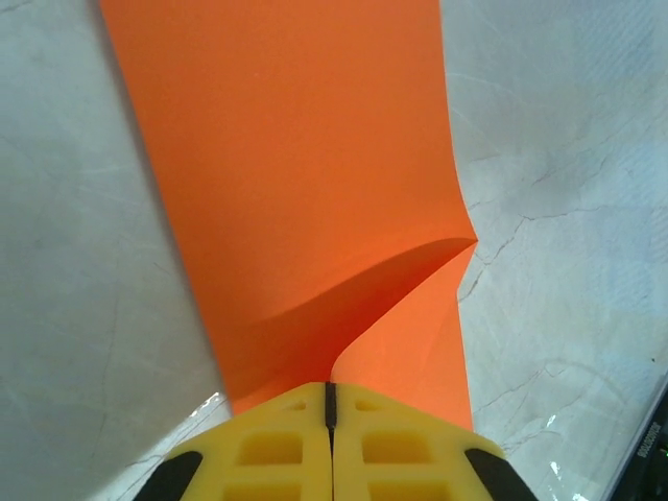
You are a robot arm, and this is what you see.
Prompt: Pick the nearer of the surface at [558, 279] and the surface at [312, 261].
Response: the surface at [312, 261]

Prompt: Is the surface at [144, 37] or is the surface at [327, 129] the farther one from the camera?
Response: the surface at [327, 129]

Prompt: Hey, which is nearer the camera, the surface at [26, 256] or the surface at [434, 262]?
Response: the surface at [26, 256]

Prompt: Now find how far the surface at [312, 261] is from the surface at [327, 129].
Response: ~36 millimeters

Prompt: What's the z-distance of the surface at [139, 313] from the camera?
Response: ~87 millimeters

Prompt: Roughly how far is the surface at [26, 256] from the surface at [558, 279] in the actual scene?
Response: ~227 millimeters

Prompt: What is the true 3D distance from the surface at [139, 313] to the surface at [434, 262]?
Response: ~99 millimeters

